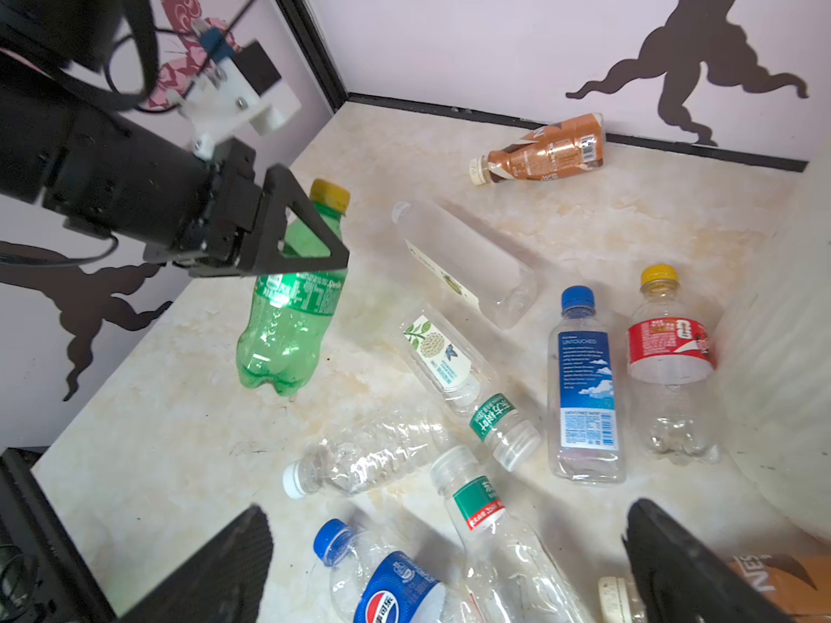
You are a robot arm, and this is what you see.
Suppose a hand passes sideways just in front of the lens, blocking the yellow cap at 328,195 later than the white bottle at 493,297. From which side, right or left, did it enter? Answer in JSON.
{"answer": "right"}
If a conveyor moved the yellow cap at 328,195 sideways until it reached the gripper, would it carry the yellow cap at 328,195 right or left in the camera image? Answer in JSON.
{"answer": "right"}
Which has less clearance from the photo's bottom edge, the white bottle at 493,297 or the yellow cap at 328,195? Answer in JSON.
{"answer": "the white bottle"}
